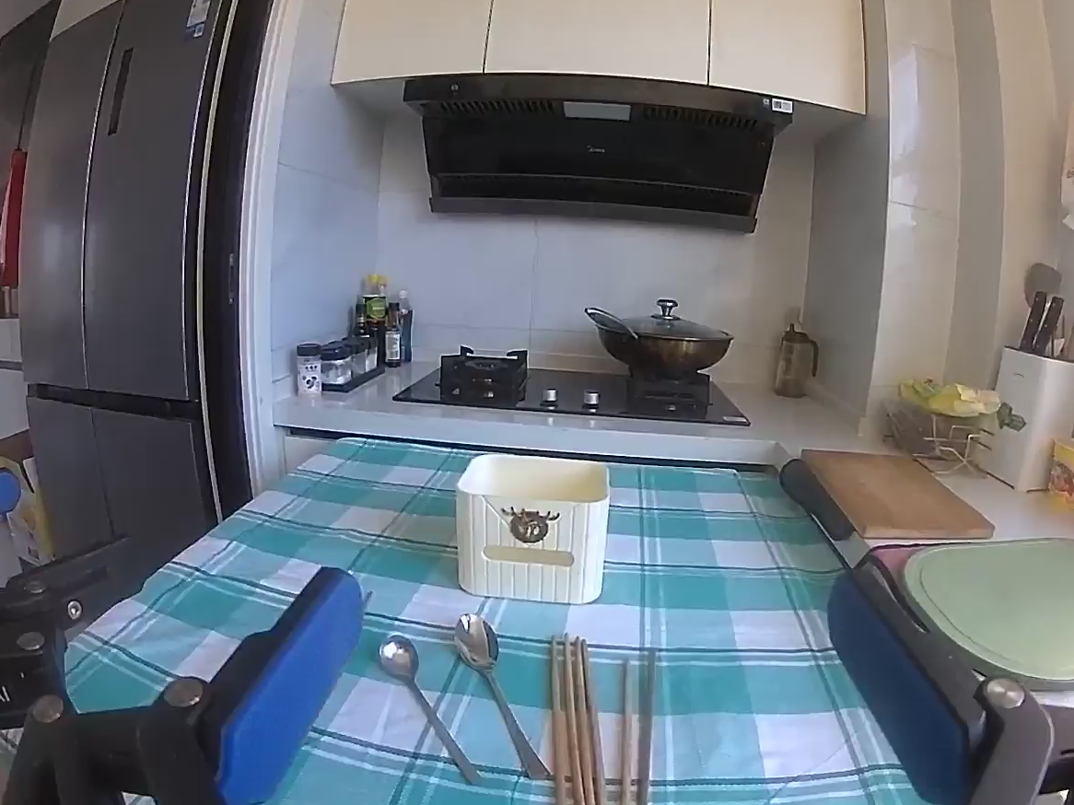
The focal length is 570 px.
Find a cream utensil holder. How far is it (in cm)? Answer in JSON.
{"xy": [533, 516], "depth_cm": 56.3}
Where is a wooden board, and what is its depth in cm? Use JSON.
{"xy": [891, 495], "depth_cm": 72.9}
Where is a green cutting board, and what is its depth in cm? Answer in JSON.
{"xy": [1040, 612], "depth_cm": 42.3}
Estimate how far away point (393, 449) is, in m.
1.006
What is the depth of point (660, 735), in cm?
40.3
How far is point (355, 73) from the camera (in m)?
1.069
